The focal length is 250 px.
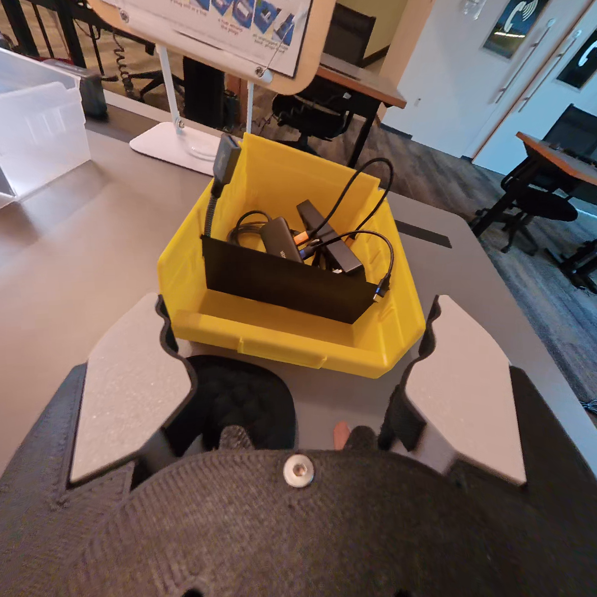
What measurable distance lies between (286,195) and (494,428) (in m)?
0.395

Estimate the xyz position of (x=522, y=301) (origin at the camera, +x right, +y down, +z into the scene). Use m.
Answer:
(1.655, 0.022, 1.848)

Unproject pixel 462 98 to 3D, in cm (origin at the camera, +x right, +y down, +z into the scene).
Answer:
(236.6, -289.0, 361.2)

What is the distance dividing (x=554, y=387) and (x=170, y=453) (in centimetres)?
49.5

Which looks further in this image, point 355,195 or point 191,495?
point 355,195

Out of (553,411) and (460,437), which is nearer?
(460,437)

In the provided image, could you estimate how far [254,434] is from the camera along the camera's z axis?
0.196m

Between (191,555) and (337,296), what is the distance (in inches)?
9.80

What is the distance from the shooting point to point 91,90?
0.438 metres

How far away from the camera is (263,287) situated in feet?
0.912

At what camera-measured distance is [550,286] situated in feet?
6.928

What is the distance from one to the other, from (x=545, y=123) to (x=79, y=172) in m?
5.677

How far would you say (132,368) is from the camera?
7.6cm

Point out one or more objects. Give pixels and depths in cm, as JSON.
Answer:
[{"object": "black divider", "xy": [284, 287], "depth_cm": 27.5}, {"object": "yellow bin", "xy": [355, 352], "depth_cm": 23.3}, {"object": "large plug", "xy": [224, 163], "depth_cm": 17.7}]

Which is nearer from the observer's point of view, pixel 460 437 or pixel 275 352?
pixel 460 437

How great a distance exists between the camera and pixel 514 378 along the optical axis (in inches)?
2.94

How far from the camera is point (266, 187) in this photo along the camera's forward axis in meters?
0.391

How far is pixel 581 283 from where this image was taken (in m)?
2.249
